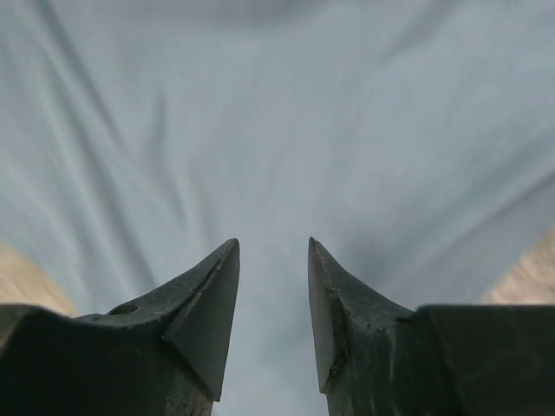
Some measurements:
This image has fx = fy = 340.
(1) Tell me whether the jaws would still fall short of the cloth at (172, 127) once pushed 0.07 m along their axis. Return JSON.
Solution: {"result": true}
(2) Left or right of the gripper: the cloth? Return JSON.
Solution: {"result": "left"}
